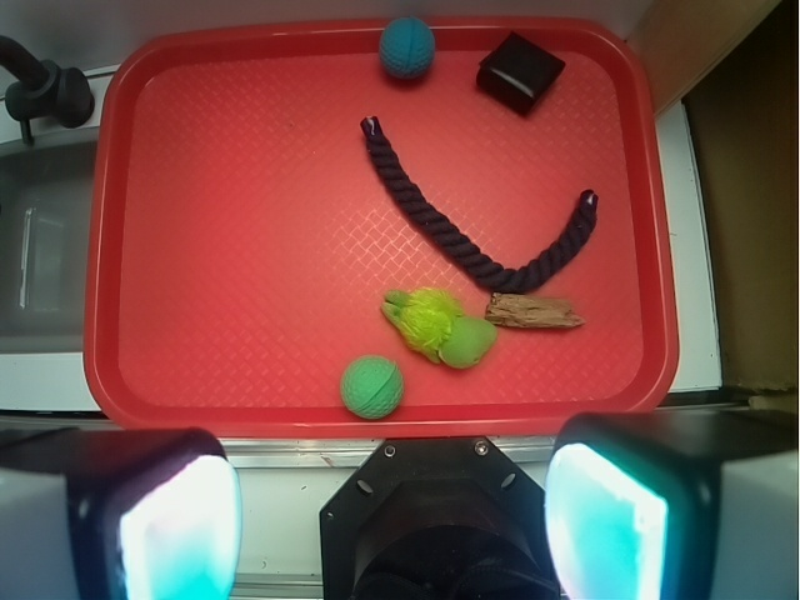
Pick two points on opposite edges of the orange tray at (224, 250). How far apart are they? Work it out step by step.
Real size ≈ 42.3 cm
Opposite edges: (92, 232), (665, 223)
Size in pixels = √((665 − 92)² + (232 − 223)²) = 573 px
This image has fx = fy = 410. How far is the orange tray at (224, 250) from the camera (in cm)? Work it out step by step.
Distance from the camera = focal length × real size ÷ size in pixels = 410 × 42.3 ÷ 573 = 30.3 cm
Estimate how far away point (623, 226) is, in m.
0.306
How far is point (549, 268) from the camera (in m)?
0.293
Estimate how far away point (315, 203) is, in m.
0.311
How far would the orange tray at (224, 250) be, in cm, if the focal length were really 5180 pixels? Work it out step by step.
Distance from the camera = focal length × real size ÷ size in pixels = 5180 × 42.3 ÷ 573 = 382.4 cm
